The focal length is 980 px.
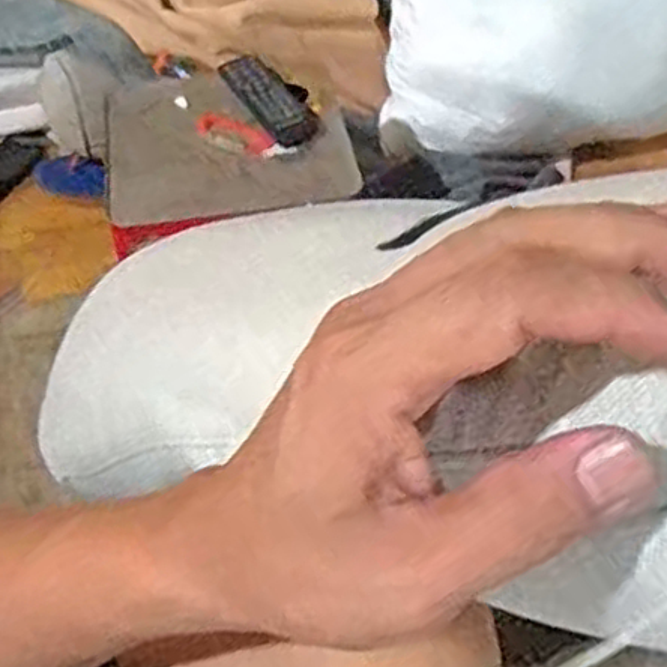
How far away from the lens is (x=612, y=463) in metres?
0.221

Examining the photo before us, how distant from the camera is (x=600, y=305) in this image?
21.3 cm

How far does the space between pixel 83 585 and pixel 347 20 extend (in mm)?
1030

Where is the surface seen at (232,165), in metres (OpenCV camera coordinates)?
(-0.097, -0.160, 0.923)

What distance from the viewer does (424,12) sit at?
45.24 inches

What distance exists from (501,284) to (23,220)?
1.115m

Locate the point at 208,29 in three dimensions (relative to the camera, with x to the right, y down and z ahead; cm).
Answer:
(-15.7, -38.0, 119.6)

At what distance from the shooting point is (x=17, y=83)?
1280mm

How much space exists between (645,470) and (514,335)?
0.136ft

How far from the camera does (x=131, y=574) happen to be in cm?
28.2

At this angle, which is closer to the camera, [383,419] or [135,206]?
[383,419]

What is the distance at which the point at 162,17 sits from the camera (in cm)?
119.8

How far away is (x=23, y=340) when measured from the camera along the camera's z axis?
108.2cm

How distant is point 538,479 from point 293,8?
107.6 centimetres

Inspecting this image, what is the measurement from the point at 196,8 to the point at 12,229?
14.32 inches

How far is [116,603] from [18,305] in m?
0.882

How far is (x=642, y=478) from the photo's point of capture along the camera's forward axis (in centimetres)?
22.1

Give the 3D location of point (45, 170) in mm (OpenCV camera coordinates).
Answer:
(-385, -218, 1277)

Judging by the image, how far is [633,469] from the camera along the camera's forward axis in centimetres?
22.0
